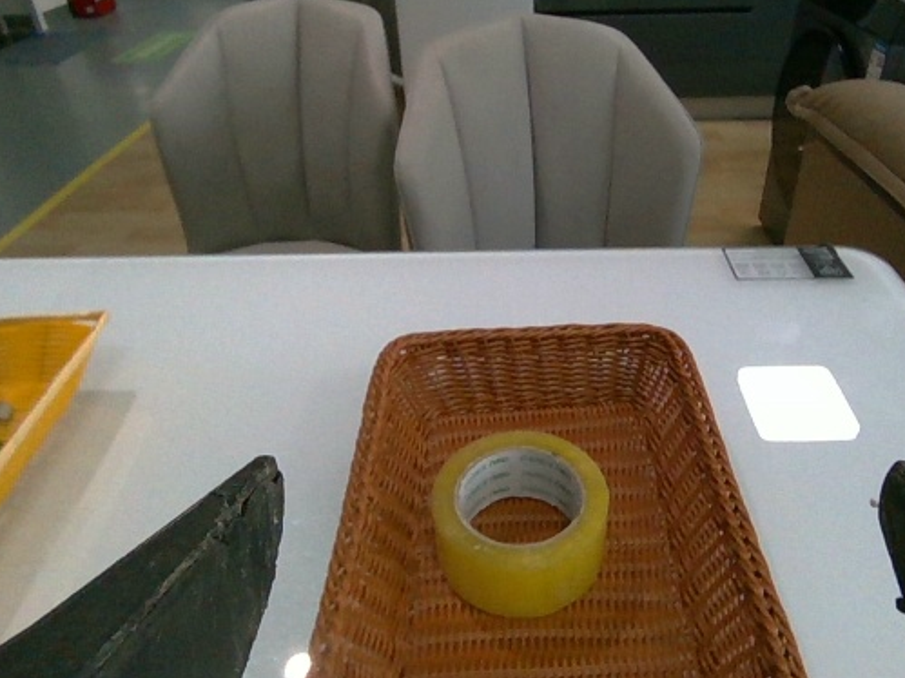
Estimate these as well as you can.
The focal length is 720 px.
fingertips to the basket seen at (363, 602), forward component along the gripper's axis only in centimetres? Format: JSON Answer: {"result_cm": 19.2}
do i go right to grab the tape seen at (519, 521)? Format: JSON Answer: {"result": false}
how much do we translate the arm in the plane at right angles to the fingers to target the basket seen at (363, 602)
Give it in centimetres. Format: JSON Use signs: + is right and up. Answer: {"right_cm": -9.7, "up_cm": -26.9}
How far is it, along the gripper's heading, from the fingertips to the tape seen at (519, 521) in centimetres? Format: JSON Answer: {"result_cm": 28.1}
Find how much the tape seen at (519, 521) is above or below the end effector axis, per the wrist camera. Give it in centimetres. Format: JSON Use signs: + is up. Answer: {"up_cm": -29.7}
